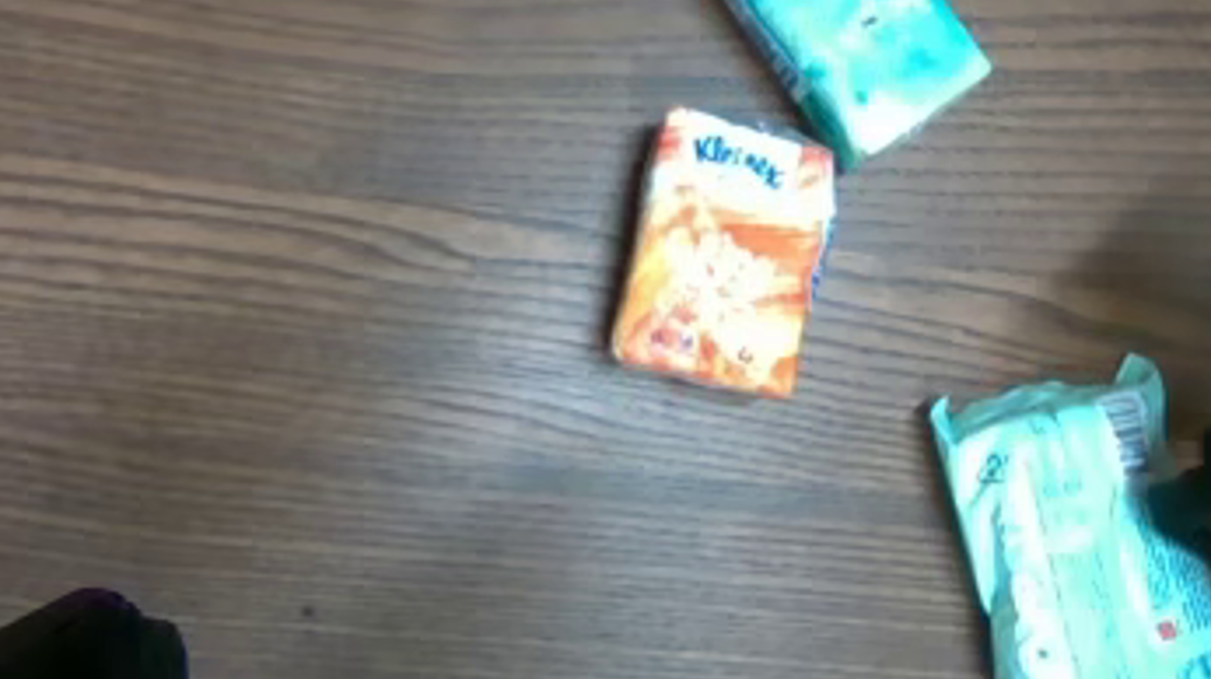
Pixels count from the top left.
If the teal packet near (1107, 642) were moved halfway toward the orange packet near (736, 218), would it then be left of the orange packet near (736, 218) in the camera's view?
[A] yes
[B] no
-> B
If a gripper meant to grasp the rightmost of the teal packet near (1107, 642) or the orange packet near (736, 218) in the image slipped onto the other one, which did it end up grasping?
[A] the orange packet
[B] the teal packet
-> A
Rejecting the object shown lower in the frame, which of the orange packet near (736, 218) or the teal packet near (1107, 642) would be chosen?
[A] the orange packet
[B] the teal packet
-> A
